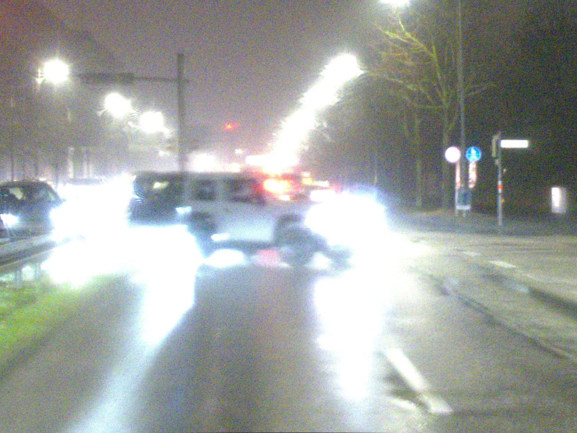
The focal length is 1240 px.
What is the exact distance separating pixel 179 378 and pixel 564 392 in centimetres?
303

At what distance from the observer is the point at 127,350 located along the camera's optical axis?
11724mm

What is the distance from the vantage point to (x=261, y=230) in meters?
22.8

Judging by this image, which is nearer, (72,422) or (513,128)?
(72,422)

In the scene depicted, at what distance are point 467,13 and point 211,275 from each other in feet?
127

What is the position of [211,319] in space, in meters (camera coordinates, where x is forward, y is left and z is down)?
(14.64, 0.91, 1.21)

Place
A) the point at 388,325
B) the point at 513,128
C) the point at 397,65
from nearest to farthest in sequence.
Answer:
the point at 388,325
the point at 513,128
the point at 397,65

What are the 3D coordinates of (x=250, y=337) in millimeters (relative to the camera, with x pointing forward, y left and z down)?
(12650, 384, 1231)

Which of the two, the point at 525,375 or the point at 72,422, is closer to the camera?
the point at 72,422

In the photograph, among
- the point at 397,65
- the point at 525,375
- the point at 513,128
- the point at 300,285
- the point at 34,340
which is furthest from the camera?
the point at 397,65

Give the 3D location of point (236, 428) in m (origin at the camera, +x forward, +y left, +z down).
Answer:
(7.96, 0.34, 1.35)

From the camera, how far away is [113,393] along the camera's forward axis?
9234mm

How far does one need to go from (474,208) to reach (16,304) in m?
41.0

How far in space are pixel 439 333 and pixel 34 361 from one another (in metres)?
4.52

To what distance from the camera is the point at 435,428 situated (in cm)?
778

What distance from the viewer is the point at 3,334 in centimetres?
1101

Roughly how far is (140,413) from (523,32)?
171 feet

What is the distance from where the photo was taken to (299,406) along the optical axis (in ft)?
29.0

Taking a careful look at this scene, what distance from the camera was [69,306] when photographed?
13.7 metres

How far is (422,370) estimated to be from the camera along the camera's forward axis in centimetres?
1050

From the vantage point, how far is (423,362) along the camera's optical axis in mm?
10993

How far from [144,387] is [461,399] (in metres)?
2.41

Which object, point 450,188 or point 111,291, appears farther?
point 450,188
